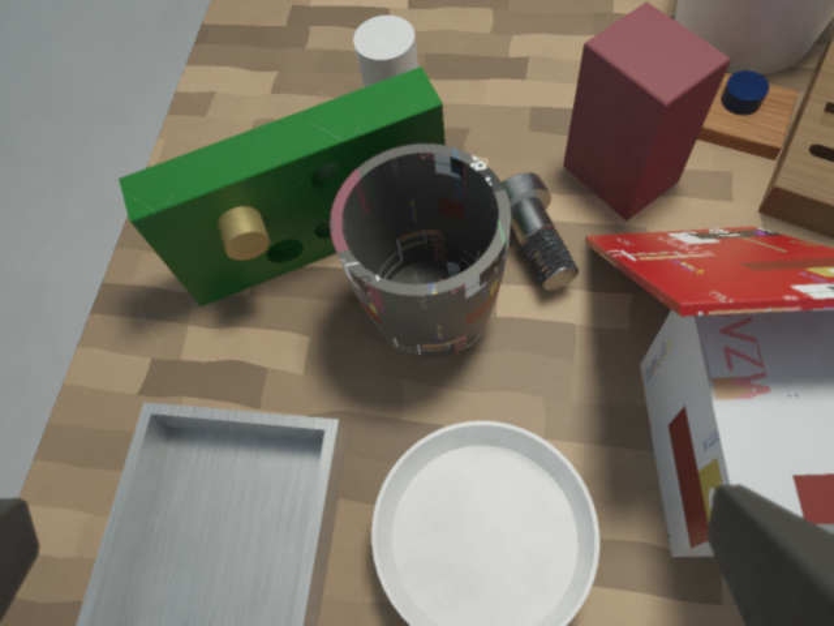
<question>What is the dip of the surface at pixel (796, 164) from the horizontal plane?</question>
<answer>0°.</answer>
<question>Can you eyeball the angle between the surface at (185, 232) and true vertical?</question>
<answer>0°.</answer>
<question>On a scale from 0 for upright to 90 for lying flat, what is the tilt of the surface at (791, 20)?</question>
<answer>4°.</answer>
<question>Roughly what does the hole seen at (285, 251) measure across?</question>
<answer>2 centimetres.</answer>
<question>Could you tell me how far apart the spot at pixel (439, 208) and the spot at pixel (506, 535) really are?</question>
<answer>15 centimetres.</answer>
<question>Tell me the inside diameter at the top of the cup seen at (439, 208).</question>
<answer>6 centimetres.</answer>
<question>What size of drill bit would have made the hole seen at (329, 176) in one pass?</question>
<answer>2 centimetres.</answer>
